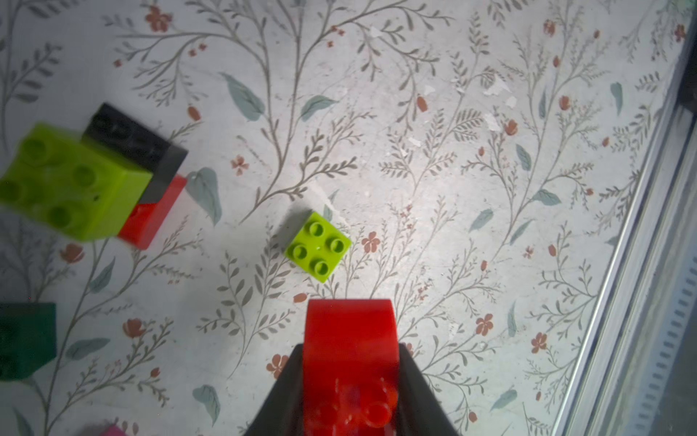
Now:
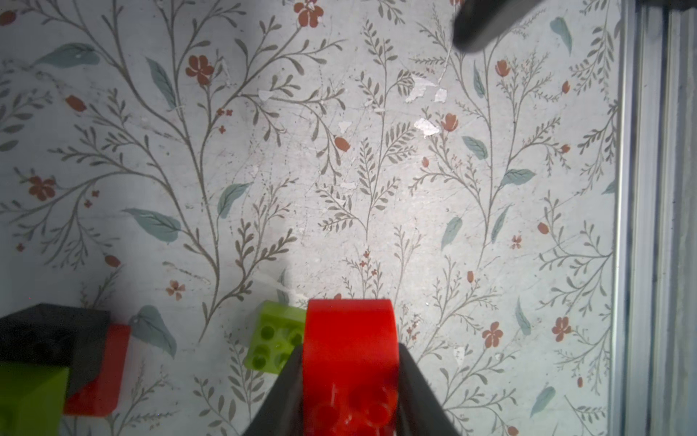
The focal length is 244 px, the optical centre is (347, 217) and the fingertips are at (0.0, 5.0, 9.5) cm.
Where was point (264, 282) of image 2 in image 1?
[316, 193]
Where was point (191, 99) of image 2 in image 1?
[314, 5]
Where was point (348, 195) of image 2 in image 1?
[411, 150]
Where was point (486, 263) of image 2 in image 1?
[499, 260]
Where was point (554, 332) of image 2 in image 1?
[532, 343]
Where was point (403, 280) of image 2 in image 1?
[430, 244]
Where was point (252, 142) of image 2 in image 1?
[350, 67]
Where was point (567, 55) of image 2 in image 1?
[615, 117]
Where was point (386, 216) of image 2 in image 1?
[435, 182]
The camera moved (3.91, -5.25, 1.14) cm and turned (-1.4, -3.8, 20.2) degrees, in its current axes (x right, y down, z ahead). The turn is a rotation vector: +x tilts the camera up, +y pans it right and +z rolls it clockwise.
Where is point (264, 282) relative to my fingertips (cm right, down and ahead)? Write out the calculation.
Match in image 1: (316, 193)
Lens distortion: small
Corrected for the turn = (316, 193) rotated by (1.4, 3.8, -20.2) degrees = (325, 197)
Shift in y = 197 - 282 = -85 px
Pixels from centre = 197 - 217 = -20 px
Depth = (focal length * move down - pixels from centre * move ahead) / shift = (244 * (-5.25) - (-20) * 1.14) / (-85) = (-1281 - (-22.8)) / (-85) = -1258.2 / (-85) = 14.8 cm
Right of the camera ≈ -5.1 cm
Down from the camera ≈ 3.7 cm
From the fingertips = (right, down, depth) - fingertips = (-5.1, 3.7, 14.8) - (0.0, 5.0, 9.5) = (-5.1, -1.3, 5.3) cm
Between the fingers? no
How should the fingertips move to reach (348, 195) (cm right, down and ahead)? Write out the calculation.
Match in image 1: (411, 150)
Lens distortion: small
Corrected for the turn = (411, 150) rotated by (1.4, 3.8, -20.2) degrees = (400, 121)
Shift in y = 121 - 195 = -74 px
Pixels from centre = 121 - 217 = -96 px
Depth = (focal length * move down - pixels from centre * move ahead) / shift = (244 * (-5.25) - (-96) * 1.14) / (-74) = (-1281 - (-109.44)) / (-74) = -1171.56 / (-74) = 15.8 cm
Right of the camera = (x - centre x) * depth / focal length = (348 - 347) * 15.8 / 244 = 0.1 cm
Down from the camera = (y - centre y) * depth / focal length = (195 - 217) * 15.8 / 244 = -1.4 cm
From the fingertips = (right, down, depth) - fingertips = (0.1, -1.4, 15.8) - (0.0, 5.0, 9.5) = (0.1, -6.4, 6.3) cm
Between the fingers? no
